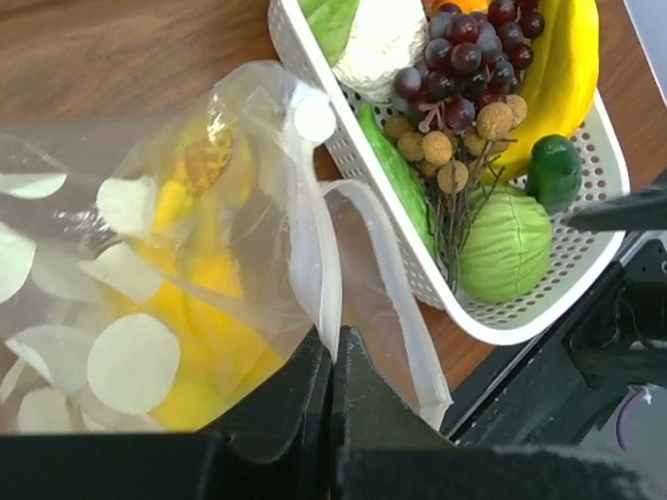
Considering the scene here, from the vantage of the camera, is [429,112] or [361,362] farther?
[429,112]

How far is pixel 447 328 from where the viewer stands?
46.6 centimetres

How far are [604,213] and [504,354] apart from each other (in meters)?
0.36

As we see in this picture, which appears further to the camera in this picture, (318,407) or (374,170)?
(374,170)

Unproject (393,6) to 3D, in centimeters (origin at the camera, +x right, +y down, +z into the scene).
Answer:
(4.0, -16.3, 34.5)

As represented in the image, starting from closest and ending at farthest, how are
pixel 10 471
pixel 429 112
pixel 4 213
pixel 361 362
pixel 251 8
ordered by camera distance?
pixel 10 471 → pixel 361 362 → pixel 4 213 → pixel 429 112 → pixel 251 8

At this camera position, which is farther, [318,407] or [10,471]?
[318,407]

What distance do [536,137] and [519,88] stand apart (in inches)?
1.77

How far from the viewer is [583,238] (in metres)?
0.46

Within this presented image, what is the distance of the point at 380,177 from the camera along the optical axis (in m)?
0.34

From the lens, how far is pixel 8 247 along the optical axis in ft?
0.97

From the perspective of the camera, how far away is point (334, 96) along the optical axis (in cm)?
32.7

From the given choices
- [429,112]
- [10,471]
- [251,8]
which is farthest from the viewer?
[251,8]

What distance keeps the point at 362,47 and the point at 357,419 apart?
31.0 cm

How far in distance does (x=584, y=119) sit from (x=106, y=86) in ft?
1.28

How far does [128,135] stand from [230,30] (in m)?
0.11

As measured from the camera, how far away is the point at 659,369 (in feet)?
0.49

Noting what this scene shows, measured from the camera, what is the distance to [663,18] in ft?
2.08

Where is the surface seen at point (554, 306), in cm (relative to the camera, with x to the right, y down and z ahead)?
(17.7, 4.6, 40.8)

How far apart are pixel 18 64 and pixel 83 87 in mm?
37

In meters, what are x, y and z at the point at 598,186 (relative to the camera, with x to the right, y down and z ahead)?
(0.246, -0.059, 0.468)

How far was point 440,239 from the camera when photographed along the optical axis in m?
0.39

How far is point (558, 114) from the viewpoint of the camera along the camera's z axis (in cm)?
40.7
